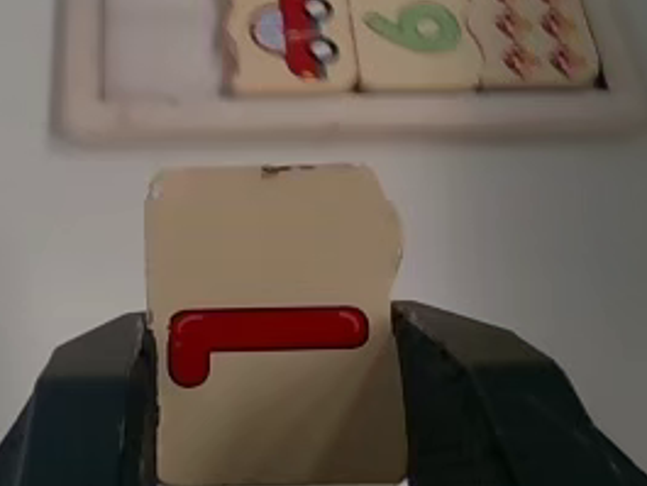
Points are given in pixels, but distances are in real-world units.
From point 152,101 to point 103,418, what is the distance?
0.470ft

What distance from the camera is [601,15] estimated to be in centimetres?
23.6

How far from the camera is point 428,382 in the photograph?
0.09 meters

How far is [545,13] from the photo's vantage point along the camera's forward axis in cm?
23.2

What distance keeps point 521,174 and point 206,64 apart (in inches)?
2.85

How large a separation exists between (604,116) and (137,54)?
0.342 feet

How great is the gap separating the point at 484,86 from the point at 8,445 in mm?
168

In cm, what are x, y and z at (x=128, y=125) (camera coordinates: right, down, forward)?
(-4.2, -2.5, 20.3)

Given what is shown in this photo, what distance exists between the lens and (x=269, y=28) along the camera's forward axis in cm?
21.8

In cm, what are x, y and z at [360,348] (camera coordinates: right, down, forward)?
(0.3, 1.0, 9.7)

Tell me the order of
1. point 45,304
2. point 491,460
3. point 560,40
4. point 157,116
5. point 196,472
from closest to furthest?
point 491,460
point 196,472
point 45,304
point 157,116
point 560,40

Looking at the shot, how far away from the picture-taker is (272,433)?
0.311ft

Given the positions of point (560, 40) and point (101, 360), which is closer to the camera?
point (101, 360)

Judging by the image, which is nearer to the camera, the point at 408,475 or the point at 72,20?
the point at 408,475

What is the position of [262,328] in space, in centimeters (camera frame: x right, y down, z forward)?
(-0.6, 0.8, 9.6)

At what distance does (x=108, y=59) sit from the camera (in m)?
0.21

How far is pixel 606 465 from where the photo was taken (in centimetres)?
7.2

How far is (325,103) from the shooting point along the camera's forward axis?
0.21 m

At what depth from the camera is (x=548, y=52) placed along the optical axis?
0.741 feet

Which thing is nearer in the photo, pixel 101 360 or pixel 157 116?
pixel 101 360

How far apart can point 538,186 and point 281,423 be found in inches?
5.17

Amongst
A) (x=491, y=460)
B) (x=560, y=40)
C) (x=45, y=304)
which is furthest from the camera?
(x=560, y=40)
